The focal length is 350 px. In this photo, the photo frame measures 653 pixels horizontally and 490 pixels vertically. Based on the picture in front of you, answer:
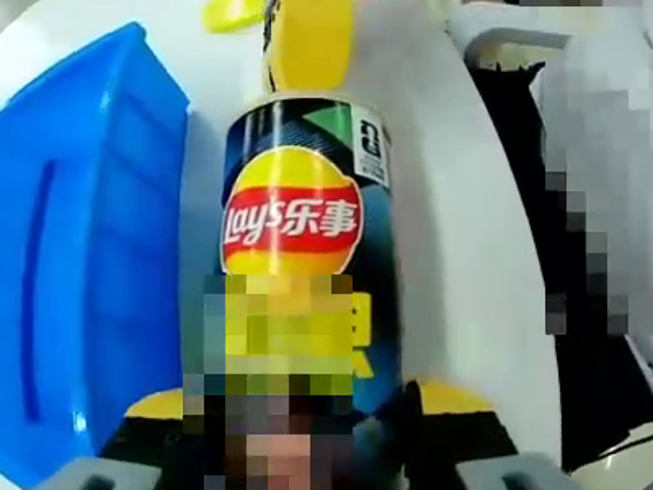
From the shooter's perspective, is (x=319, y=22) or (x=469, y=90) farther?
(x=469, y=90)

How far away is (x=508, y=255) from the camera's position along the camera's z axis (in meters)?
0.14

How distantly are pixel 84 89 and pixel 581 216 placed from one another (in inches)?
13.02

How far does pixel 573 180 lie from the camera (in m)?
0.19

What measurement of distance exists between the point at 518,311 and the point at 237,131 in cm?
13.8

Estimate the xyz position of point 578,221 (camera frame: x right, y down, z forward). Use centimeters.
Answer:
(17.2, -1.3, 18.8)

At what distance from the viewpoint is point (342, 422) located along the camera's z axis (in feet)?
0.25

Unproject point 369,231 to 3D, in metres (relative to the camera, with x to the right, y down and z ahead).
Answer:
(0.012, -0.004, 0.095)

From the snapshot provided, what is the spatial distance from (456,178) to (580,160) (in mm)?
108

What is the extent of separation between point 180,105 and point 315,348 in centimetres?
17.7

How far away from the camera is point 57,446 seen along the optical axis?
5.66 inches

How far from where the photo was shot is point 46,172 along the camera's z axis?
20.6 cm

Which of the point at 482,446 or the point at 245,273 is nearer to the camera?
the point at 482,446

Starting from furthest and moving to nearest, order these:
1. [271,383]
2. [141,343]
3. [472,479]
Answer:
1. [141,343]
2. [271,383]
3. [472,479]

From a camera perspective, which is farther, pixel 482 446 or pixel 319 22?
pixel 319 22

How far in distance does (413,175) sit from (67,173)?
0.24 metres

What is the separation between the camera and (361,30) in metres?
0.20

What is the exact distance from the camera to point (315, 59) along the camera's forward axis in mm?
100

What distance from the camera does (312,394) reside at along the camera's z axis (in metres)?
0.08

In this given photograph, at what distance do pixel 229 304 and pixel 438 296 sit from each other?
96 mm

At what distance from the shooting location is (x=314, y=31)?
0.10 metres

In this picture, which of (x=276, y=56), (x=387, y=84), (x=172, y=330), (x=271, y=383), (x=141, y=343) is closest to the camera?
(x=271, y=383)

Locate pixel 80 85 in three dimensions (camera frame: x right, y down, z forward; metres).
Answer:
(-0.149, -0.094, 0.152)
